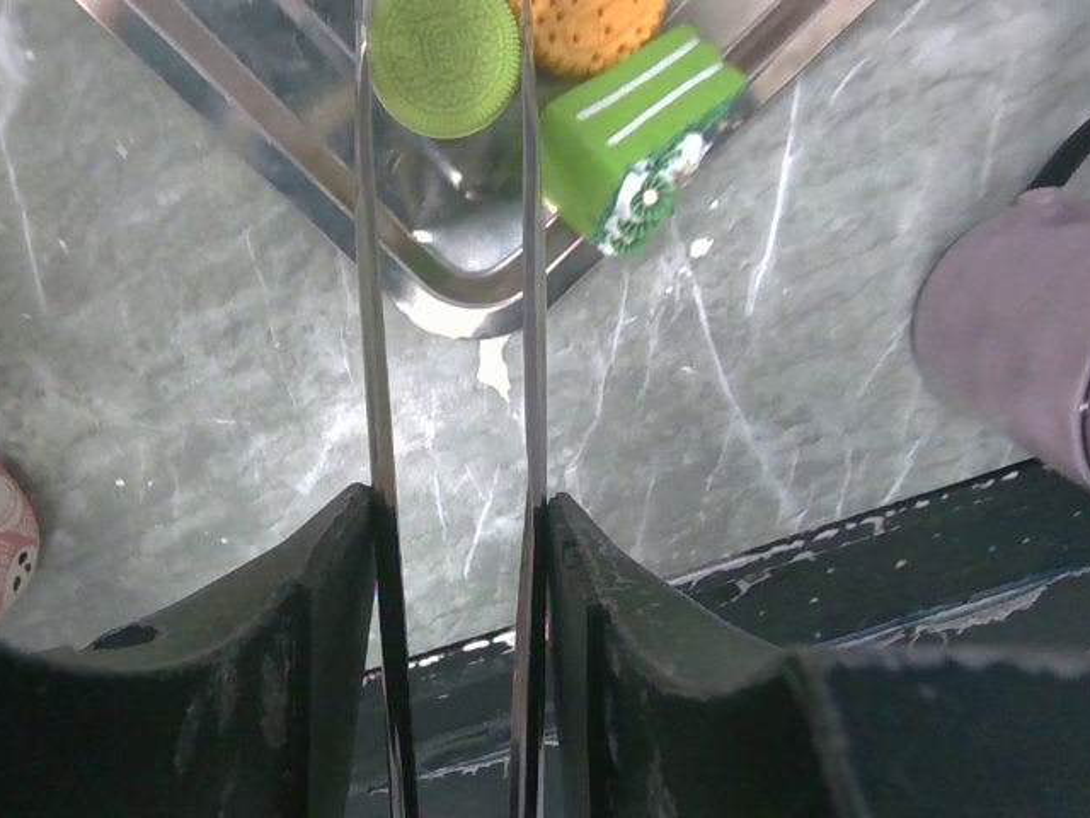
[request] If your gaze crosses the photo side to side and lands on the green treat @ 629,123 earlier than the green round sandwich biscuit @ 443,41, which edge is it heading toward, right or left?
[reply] left
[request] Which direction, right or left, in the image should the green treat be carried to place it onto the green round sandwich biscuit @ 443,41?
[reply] left
